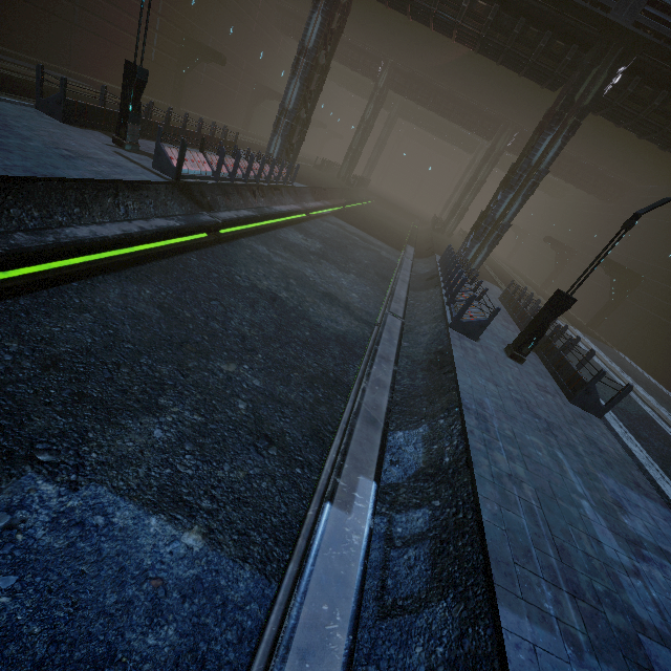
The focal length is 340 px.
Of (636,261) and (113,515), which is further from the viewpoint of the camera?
(636,261)

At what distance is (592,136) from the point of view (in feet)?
86.2

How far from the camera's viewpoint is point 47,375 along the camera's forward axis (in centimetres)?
468

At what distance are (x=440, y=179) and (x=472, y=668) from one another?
78319 mm

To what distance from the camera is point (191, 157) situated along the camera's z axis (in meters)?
12.0

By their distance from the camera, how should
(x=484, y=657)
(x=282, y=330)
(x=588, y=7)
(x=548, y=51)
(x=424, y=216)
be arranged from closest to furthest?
(x=484, y=657) < (x=282, y=330) < (x=588, y=7) < (x=548, y=51) < (x=424, y=216)

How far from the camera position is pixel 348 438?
5.17 meters

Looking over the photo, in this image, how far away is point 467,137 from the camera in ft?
152

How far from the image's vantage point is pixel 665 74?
48.3ft

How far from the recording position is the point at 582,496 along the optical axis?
237 inches

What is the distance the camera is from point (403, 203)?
55219 mm

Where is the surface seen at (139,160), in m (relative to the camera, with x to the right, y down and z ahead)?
(-6.45, -5.76, 11.06)

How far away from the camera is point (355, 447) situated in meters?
5.09

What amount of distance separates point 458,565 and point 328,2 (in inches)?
926

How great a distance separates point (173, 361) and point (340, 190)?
30.4m

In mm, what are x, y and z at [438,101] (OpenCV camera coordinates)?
(10273, -23310, 33375)

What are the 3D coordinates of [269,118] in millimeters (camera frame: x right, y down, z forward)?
(-8502, -28091, 43531)

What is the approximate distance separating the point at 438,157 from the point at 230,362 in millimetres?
75380

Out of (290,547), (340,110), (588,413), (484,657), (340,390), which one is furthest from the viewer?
(340,110)

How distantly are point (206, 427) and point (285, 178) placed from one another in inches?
695

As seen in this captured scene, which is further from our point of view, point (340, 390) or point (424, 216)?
point (424, 216)

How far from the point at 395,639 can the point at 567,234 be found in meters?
48.1

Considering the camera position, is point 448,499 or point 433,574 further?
point 448,499
